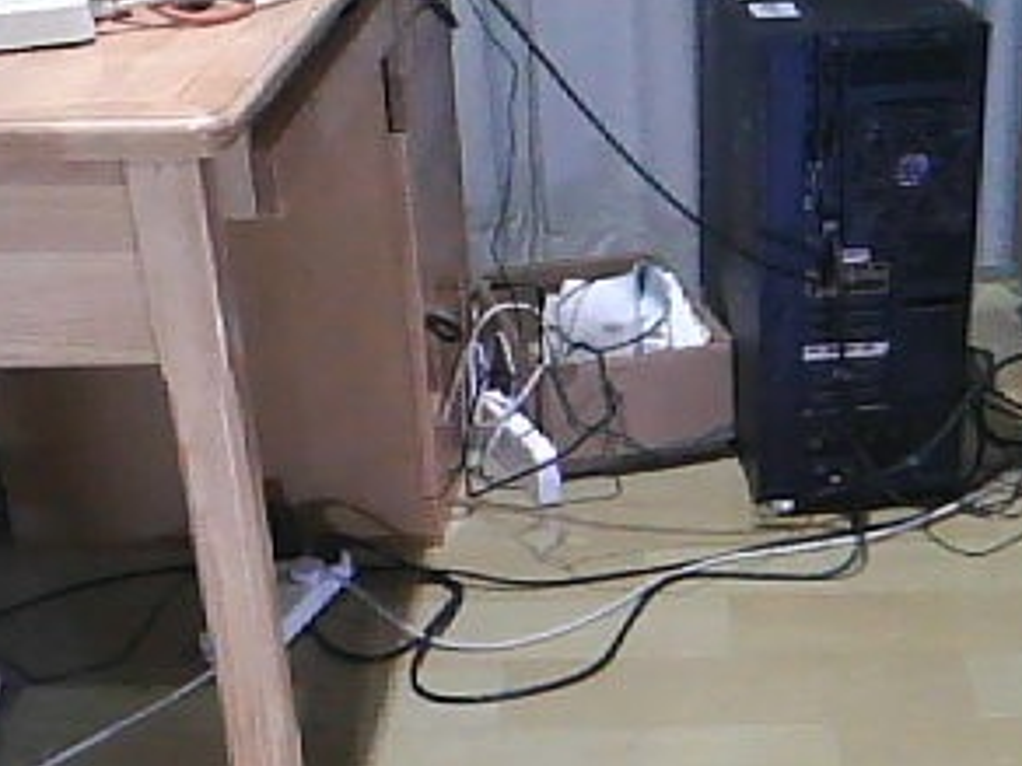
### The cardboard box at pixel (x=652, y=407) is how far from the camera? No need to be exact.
2.22 m.

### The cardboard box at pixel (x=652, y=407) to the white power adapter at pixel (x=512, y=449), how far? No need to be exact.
0.19 m.

